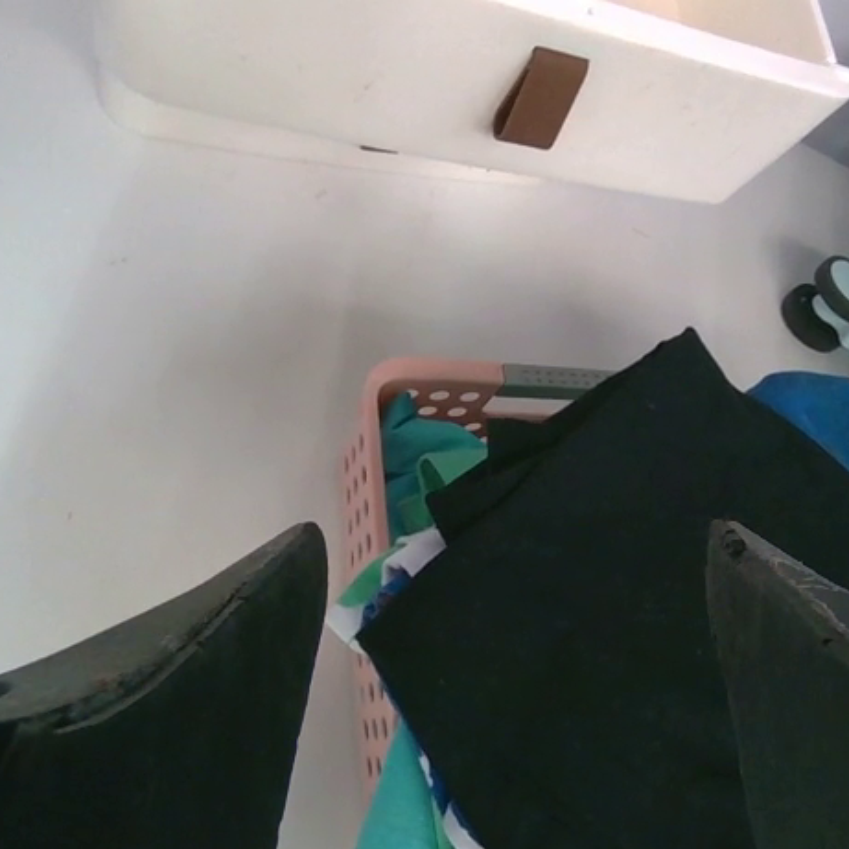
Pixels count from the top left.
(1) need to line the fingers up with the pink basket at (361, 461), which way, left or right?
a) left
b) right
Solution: a
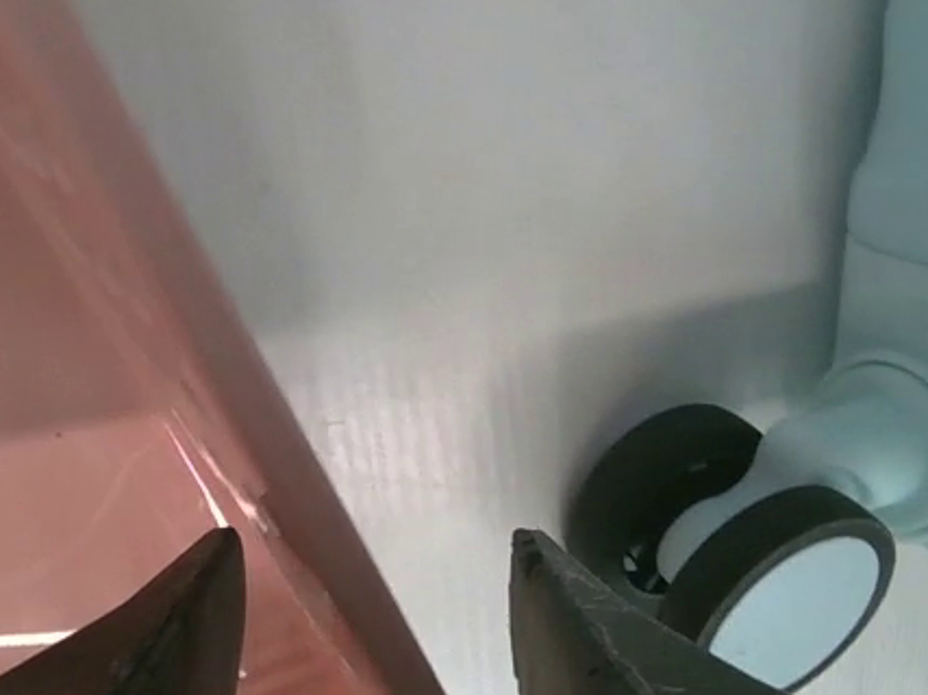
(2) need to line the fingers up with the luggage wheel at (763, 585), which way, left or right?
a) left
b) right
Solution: b
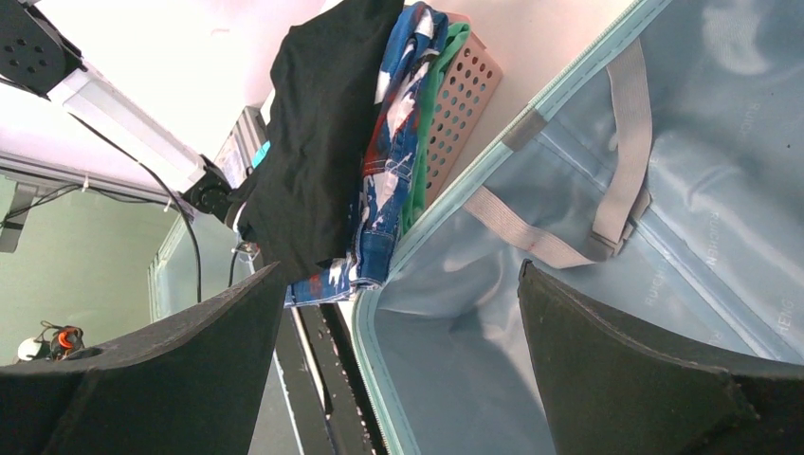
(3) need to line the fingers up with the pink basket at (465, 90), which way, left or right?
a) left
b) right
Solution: b
